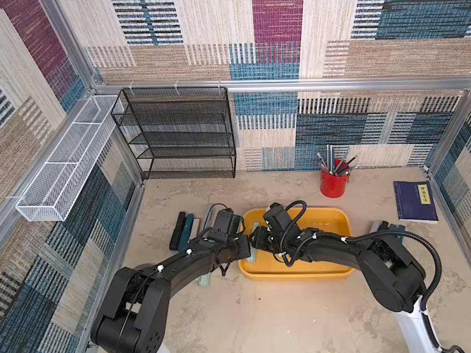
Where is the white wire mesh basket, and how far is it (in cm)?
(48, 197), 71.1 cm
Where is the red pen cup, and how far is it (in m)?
(332, 185), 1.115 m
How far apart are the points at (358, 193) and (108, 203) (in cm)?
90.2
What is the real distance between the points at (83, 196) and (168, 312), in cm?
60.4
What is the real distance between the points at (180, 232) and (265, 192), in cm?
34.5
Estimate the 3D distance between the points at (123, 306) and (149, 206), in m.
0.677
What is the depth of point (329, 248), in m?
0.666
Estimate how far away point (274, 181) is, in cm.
120.9
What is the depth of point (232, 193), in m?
1.179
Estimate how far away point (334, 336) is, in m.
0.839
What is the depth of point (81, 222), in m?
0.895
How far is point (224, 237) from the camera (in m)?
0.736
